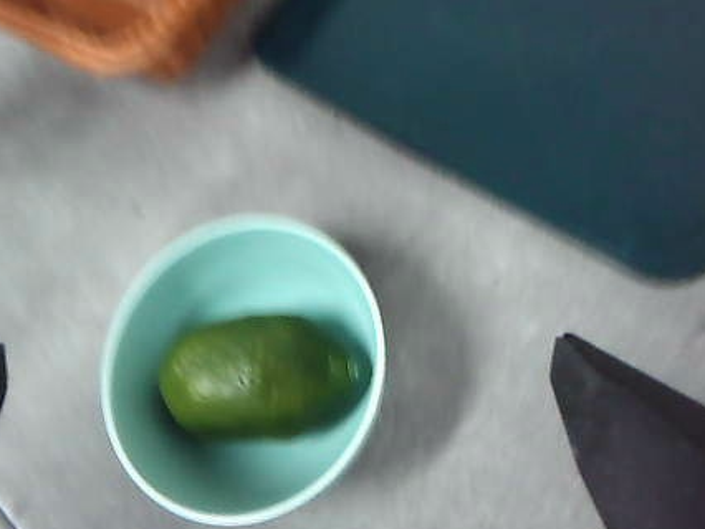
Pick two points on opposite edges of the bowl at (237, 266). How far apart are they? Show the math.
Physical size ≈ 12.1 cm
Opposite edges: (243, 217), (243, 524)
Size in the image = 524 − 217 = 307 px
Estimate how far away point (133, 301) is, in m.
0.322
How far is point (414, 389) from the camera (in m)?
0.323
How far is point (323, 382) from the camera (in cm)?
29.9
